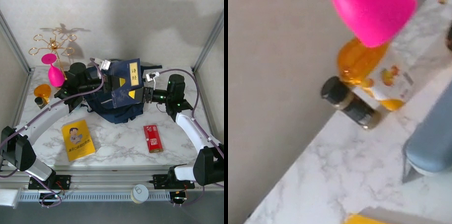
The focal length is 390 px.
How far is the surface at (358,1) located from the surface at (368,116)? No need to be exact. Going straight from the surface at (358,1) to the surface at (368,116) covers 22 centimetres.
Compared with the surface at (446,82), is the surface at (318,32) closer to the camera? No
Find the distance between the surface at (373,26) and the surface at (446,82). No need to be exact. Going straight from the surface at (373,26) to the surface at (446,82) covers 17 centimetres.
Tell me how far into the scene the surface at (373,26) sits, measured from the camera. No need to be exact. From the lens, the surface at (373,26) is about 48 centimetres away.
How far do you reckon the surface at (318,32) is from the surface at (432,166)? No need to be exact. The vector from the surface at (318,32) to the surface at (432,166) has a length of 42 centimetres.
